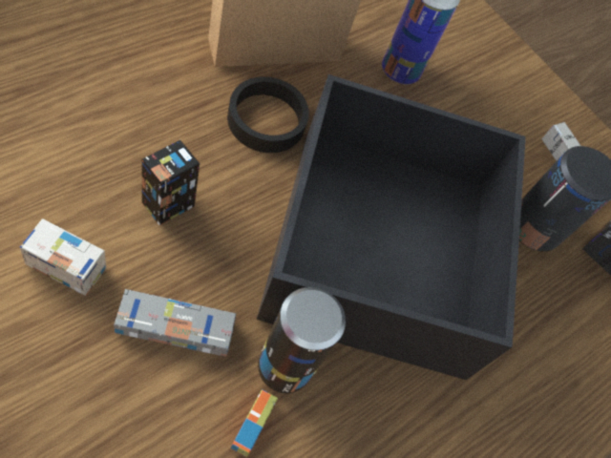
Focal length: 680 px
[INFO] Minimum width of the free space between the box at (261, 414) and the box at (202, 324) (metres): 0.047
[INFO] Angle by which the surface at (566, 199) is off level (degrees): 90
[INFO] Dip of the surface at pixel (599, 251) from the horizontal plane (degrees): 90
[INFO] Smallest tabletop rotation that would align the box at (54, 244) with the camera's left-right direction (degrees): 25
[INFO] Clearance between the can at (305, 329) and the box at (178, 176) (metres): 0.166
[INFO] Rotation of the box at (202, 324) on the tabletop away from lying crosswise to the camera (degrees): 9
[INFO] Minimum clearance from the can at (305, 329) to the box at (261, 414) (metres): 0.008
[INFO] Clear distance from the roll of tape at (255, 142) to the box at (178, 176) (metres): 0.092
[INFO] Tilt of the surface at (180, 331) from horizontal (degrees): 0
